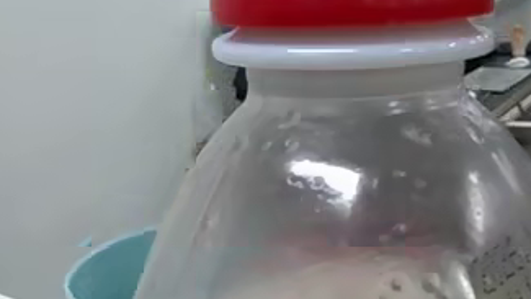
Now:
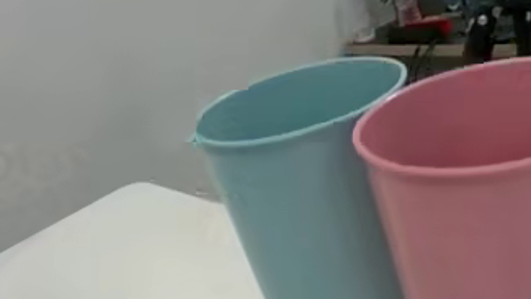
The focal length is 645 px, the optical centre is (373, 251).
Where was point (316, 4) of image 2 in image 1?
[172, 104]
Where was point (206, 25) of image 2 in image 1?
[58, 119]
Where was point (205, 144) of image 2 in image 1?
out of view
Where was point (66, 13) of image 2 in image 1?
out of view
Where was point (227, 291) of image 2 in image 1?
out of view
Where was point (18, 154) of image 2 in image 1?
out of view
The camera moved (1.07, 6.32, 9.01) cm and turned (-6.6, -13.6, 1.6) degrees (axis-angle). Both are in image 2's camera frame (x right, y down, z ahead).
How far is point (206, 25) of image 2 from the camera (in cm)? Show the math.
In image 1: (58, 119)
Lens distortion: small
Without the rotation = (58, 119) rotated by (6.6, 13.6, -1.6) degrees = (221, 60)
Shift in y = 60 - 25 = 35 px
Pixels from centre = 60 - 251 = -191 px
Depth = (focal length · move down - pixels from centre · move ahead) / shift = (645 · 6.32 - (-191) · 9.01) / 35 = (4076.4 - (-1720.91)) / 35 = 5797.31 / 35 = 165.6 cm
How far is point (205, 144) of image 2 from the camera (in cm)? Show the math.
In image 1: out of view, so can't triangulate
Depth ≈ 43.4 cm
